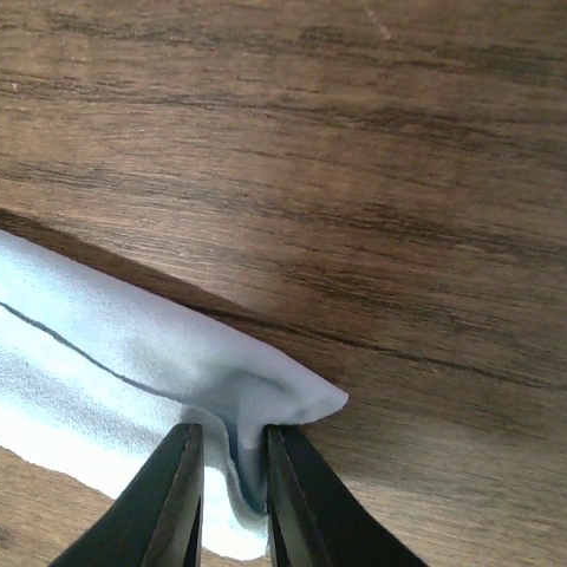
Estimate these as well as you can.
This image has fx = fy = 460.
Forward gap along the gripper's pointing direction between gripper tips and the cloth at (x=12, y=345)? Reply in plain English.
Roughly 1.2 cm ahead of the tips.
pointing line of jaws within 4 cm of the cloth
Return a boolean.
False
